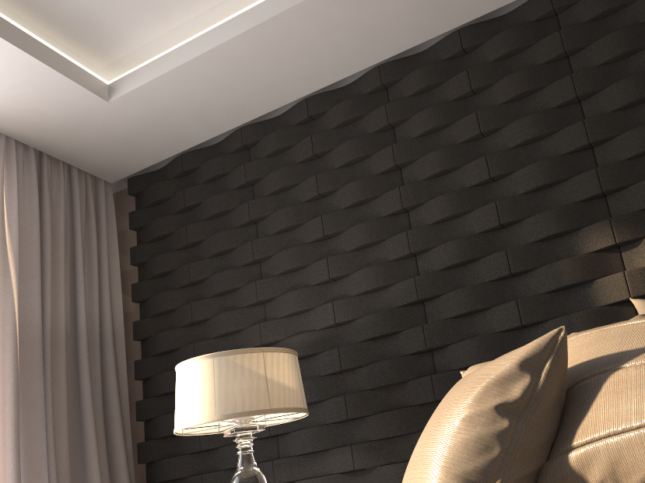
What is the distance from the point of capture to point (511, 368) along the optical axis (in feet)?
4.50

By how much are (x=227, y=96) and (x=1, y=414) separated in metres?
1.62

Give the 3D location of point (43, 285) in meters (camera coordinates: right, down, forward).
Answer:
(-1.25, 0.20, 3.32)

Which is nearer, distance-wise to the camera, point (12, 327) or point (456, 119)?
point (456, 119)

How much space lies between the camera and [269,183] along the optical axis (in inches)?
130

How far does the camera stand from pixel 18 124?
3289 mm

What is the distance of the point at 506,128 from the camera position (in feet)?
8.71

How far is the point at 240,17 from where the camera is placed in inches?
111

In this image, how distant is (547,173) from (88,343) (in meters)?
2.25

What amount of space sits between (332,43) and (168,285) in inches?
58.8

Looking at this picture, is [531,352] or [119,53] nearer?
[531,352]

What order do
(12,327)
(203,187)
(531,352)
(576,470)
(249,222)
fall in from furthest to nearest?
(203,187)
(249,222)
(12,327)
(531,352)
(576,470)

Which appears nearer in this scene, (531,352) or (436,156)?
(531,352)

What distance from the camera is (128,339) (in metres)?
3.74

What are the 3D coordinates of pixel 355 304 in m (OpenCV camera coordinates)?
(0.14, 0.27, 2.89)

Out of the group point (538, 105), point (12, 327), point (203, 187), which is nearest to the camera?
point (538, 105)

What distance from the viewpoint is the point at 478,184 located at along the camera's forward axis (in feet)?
8.82

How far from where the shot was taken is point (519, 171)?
8.47ft

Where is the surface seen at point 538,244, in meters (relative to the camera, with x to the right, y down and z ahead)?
(0.81, 0.01, 2.49)

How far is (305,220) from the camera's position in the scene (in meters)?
3.14

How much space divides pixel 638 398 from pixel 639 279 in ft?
3.66

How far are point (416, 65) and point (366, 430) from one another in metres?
1.57

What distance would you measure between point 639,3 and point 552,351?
1.71 meters
